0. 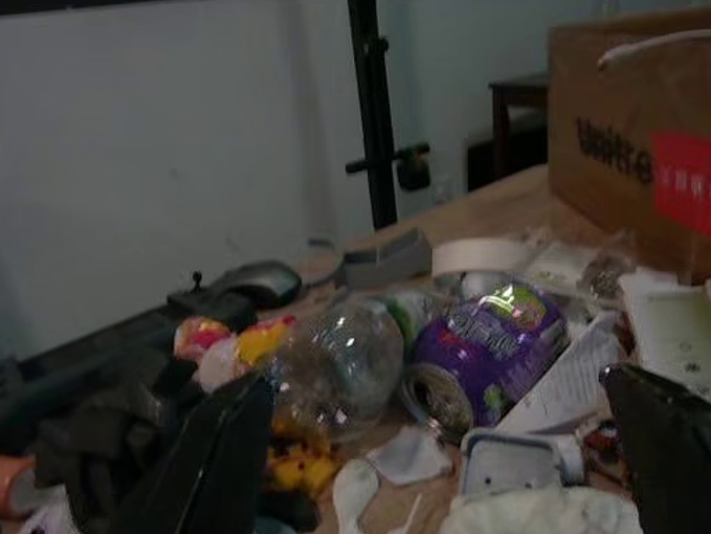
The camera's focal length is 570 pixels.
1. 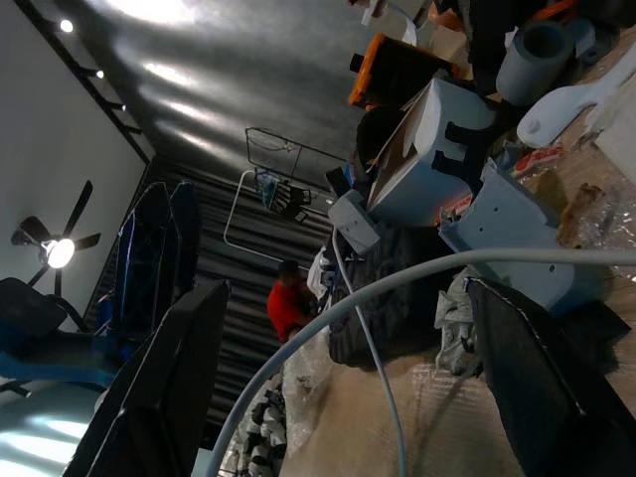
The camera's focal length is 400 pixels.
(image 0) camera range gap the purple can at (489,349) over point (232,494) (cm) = 22.6
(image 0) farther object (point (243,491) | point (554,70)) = point (554,70)
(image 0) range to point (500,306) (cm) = 32.7
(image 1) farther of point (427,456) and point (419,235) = point (419,235)
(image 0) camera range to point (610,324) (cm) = 30.3
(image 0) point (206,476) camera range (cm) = 7.3
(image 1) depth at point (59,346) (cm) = 25.5
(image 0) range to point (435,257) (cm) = 43.4
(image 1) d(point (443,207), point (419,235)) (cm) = 4.4
